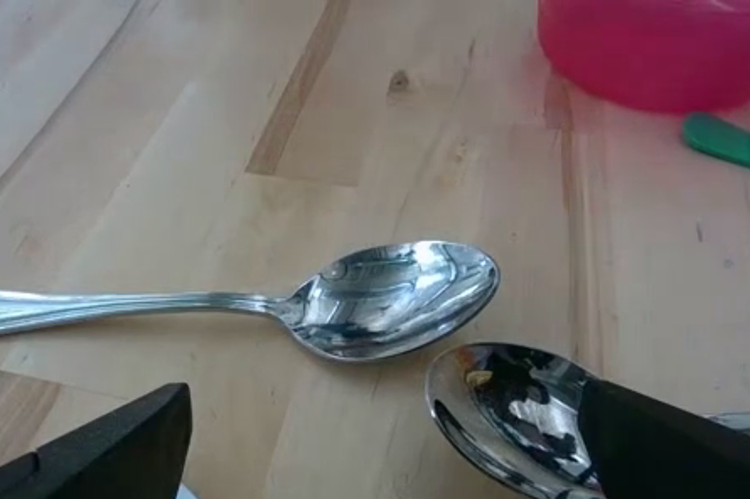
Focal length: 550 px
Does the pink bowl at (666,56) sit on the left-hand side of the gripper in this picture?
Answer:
No
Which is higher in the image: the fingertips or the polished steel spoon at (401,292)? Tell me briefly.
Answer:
The polished steel spoon at (401,292) is higher in the image.
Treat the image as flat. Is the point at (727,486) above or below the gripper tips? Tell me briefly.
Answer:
The point at (727,486) appears below the gripper tips in the image.
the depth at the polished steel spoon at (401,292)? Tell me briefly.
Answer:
Approximately 15 cm.
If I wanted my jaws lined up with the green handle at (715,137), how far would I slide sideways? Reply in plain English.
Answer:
Roughly 13 cm to the right for the green handle at (715,137).
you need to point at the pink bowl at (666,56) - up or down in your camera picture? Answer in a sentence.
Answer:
Camera frame says up.
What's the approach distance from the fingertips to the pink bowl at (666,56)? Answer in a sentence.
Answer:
That'd be 12 cm.
